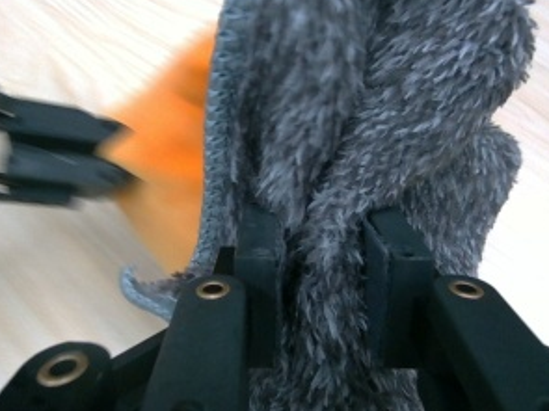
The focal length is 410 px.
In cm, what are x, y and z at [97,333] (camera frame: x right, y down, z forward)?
(-9.2, 6.7, 21.2)

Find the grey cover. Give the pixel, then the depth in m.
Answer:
(373,88), 0.086 m

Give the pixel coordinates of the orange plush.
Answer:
(168, 151)

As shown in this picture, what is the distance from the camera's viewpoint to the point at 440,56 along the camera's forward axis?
0.266ft

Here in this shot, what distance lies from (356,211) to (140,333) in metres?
0.166

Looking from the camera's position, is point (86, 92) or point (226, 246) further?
point (86, 92)

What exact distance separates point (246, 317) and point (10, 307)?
210 mm

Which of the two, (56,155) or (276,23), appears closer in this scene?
(276,23)

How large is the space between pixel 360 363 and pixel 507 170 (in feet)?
0.211

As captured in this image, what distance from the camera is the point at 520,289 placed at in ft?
0.708

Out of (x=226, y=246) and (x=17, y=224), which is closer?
(x=226, y=246)

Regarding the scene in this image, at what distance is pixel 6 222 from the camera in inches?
9.40

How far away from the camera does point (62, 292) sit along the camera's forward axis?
221mm

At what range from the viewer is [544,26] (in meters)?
0.291

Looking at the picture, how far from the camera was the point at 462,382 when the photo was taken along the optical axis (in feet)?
0.181

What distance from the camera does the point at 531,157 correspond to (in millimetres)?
248

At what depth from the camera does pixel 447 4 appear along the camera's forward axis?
0.080 metres

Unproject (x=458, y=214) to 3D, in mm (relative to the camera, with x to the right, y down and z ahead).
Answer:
(48, 2, 105)

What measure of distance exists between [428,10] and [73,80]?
266mm
